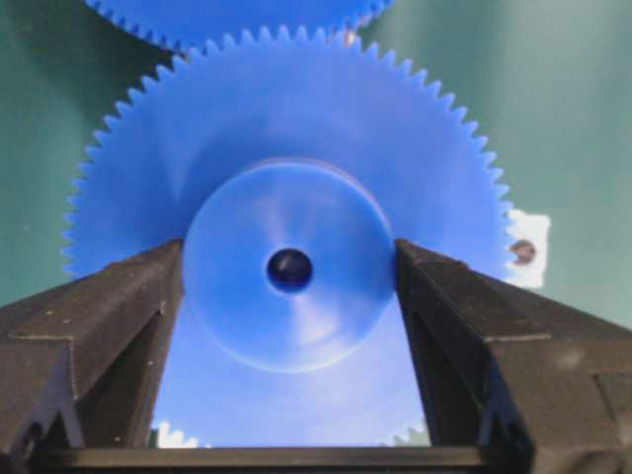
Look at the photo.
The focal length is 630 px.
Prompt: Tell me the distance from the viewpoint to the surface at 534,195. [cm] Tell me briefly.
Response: Roughly 25.7 cm from the viewpoint.

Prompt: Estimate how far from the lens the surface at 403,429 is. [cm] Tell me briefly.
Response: Approximately 17.9 cm.

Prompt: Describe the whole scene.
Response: A large blue toothed gear with a raised round hub fills the middle of the view, and the hub has a dark hole at its center. Dark gripper fingers sit on either side of the hub. Part of another blue toothed piece shows at the top edge, and a small white piece with a dark round spot peeks out on the right.

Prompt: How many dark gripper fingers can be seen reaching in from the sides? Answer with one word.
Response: Two

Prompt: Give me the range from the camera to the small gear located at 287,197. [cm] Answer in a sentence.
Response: Its depth is about 15.1 cm.

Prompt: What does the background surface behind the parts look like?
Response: It is a plain, dull green surface.

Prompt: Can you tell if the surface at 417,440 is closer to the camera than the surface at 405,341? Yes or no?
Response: no

